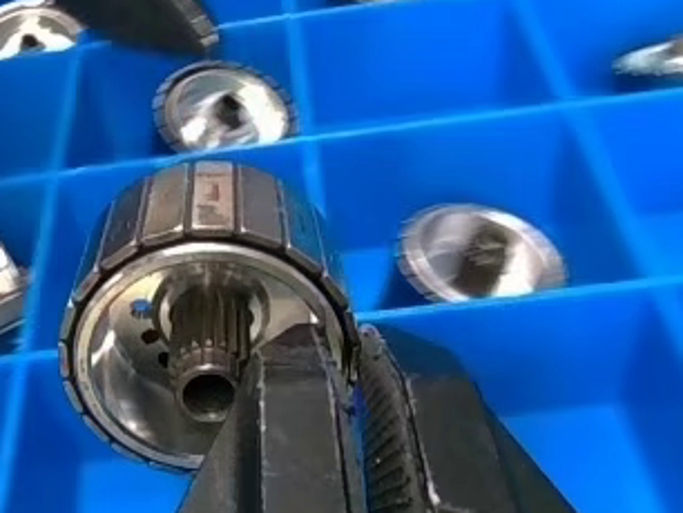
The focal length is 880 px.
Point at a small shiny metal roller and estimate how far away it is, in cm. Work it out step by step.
Pixel: (460, 250)
Edge pixels: (398, 253), (559, 253)
Size in the image = 559 - 398 = 161 px
Real size ≈ 3.1 cm
Depth = focal length × real size / size in the image = 880 × 3.1 / 161 = 16.9 cm
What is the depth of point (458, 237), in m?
0.173
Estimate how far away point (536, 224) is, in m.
0.193
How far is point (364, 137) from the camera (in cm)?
18.3
